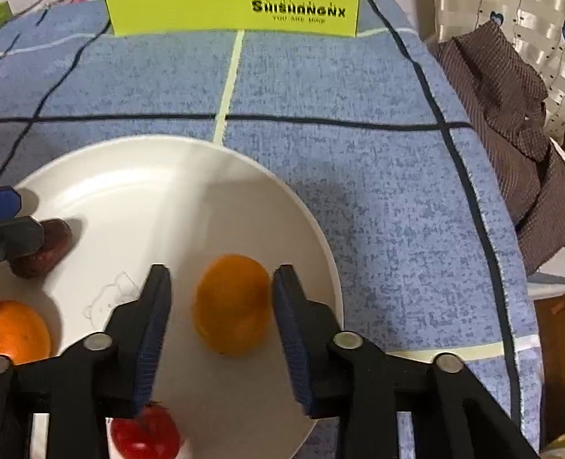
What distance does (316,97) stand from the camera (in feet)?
0.805

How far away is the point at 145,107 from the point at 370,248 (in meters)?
0.189

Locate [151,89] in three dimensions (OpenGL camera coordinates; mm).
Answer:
(-104, 113, -249)

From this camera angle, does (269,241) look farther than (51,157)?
No

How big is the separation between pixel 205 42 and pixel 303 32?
99 millimetres

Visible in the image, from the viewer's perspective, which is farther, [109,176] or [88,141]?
[88,141]

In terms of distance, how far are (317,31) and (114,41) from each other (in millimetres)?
217

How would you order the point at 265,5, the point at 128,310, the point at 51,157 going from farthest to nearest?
1. the point at 265,5
2. the point at 51,157
3. the point at 128,310

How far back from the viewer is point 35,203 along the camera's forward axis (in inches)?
6.37

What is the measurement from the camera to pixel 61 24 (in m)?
0.337

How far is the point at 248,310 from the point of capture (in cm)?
12.2

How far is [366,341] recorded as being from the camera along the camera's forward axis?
8.5 centimetres

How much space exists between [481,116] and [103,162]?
1.831 ft

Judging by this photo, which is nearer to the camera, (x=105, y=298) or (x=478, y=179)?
(x=105, y=298)

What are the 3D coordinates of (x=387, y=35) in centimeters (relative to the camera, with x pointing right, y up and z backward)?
(11.6, 19.0, -30.4)

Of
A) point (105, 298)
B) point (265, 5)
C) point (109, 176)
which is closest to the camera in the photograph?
point (105, 298)

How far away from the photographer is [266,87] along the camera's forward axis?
25.1 centimetres

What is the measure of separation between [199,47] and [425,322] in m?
0.293

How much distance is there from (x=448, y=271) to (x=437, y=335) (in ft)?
0.117

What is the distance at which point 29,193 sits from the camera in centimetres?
15.8

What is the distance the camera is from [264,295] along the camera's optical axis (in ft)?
0.423

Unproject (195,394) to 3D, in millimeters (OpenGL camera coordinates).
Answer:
(-33, -70, -132)

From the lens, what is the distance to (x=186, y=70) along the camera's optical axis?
0.264 meters
